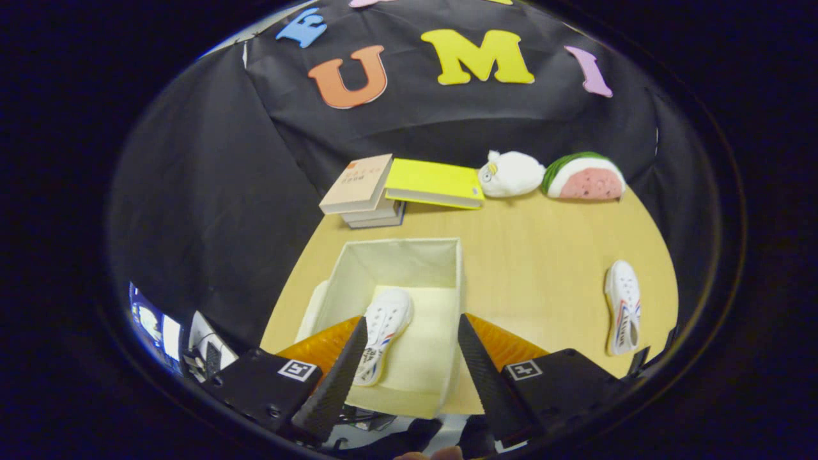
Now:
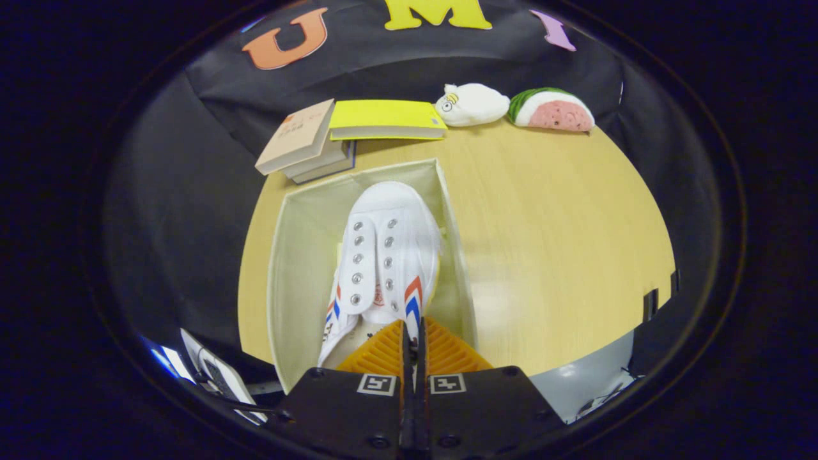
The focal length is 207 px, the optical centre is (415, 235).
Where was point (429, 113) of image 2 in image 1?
[471, 182]
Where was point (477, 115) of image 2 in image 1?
[512, 188]
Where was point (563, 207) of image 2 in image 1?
[573, 279]
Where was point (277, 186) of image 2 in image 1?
[334, 226]
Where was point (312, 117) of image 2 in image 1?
[372, 171]
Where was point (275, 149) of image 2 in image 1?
[338, 194]
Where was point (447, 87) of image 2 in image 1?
[491, 154]
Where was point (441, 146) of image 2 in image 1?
[477, 216]
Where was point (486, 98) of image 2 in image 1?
[523, 169]
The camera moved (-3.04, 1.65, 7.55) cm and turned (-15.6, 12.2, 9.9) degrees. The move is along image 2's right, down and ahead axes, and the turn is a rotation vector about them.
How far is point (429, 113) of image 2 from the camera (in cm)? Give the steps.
In image 1: (471, 182)
Lens distortion: too large to triangulate
Depth ≈ 43.7 cm
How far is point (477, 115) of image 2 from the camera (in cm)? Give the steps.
In image 1: (512, 188)
Lens distortion: too large to triangulate
Depth ≈ 38.9 cm
